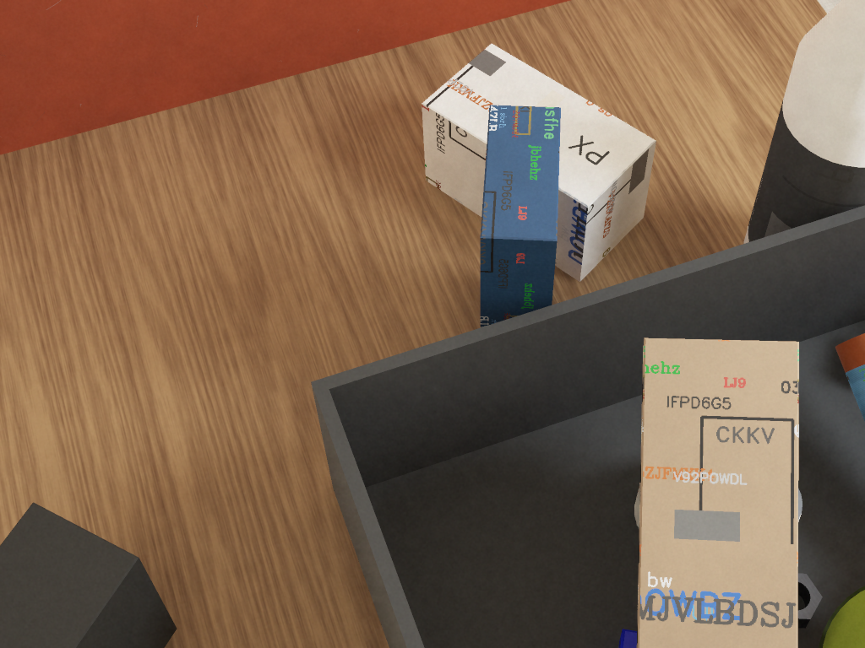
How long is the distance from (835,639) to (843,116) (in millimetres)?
264

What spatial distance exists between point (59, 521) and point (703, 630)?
0.31m

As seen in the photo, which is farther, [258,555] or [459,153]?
[459,153]

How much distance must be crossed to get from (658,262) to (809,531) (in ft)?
0.66

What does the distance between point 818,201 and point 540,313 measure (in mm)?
171

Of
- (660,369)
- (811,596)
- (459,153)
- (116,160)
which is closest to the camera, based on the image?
(660,369)

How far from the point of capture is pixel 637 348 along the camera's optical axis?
0.74m

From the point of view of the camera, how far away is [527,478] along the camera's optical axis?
0.76 m

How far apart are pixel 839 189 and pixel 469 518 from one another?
271mm

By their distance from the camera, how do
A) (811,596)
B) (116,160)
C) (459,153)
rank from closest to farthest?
(811,596), (459,153), (116,160)

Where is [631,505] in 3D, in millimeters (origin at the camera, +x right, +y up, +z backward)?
(113, -103, -746)

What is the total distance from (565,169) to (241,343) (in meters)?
0.23

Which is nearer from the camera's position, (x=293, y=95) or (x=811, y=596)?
(x=811, y=596)

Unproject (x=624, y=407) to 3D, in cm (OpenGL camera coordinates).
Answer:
(11.4, -5.0, -78.1)

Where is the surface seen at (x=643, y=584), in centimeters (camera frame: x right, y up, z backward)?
(9.6, -11.9, -59.9)

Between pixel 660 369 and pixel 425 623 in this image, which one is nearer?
pixel 660 369

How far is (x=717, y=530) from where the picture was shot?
0.60 meters

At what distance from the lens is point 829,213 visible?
723 mm

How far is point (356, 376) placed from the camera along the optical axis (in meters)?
0.66

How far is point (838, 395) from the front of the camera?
782 mm

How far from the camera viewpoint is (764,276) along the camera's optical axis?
72.1 centimetres

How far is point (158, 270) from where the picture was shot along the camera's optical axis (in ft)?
2.79

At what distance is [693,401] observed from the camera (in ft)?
1.99
